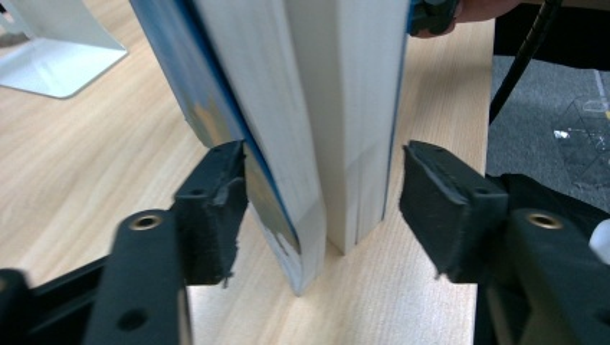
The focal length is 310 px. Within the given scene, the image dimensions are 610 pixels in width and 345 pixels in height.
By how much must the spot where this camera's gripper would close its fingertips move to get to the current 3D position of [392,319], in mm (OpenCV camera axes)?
(31, 64, 35)

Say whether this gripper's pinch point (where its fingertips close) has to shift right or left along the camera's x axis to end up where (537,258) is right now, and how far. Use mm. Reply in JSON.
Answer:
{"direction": "right", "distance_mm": 32}

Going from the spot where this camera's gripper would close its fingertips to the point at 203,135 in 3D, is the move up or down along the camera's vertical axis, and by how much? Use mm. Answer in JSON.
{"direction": "up", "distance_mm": 31}

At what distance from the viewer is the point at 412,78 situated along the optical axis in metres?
0.268

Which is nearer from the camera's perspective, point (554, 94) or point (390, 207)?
point (390, 207)

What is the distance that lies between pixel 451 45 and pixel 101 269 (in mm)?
331

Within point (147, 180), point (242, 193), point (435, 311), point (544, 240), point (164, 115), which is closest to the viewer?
point (544, 240)

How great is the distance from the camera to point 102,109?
0.874 feet

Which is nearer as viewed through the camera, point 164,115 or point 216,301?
point 216,301

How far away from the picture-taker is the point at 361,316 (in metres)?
0.149

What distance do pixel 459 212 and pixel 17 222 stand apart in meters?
0.252

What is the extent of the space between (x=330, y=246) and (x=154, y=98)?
0.206 m

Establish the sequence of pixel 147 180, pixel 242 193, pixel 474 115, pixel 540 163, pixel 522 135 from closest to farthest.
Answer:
1. pixel 242 193
2. pixel 147 180
3. pixel 474 115
4. pixel 540 163
5. pixel 522 135

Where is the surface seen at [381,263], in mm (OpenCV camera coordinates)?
(42, 49, 165)

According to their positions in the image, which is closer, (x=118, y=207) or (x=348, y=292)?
(x=348, y=292)

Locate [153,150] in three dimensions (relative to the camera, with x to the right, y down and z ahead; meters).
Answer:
(-0.111, -0.016, 0.230)

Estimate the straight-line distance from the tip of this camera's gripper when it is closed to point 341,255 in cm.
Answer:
7.0

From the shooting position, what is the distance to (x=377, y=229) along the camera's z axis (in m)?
0.178

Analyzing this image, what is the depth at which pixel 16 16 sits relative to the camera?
34.0cm

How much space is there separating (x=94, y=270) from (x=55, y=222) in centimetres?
16.8

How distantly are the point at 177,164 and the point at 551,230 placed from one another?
0.210 metres

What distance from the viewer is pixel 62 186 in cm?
21.3

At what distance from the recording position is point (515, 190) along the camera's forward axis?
30.5 centimetres

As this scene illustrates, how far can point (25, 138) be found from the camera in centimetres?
24.9

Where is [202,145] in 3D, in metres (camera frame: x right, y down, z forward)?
(-0.075, -0.019, 0.230)

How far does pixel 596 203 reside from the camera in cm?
92.6

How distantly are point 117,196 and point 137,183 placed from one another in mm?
15
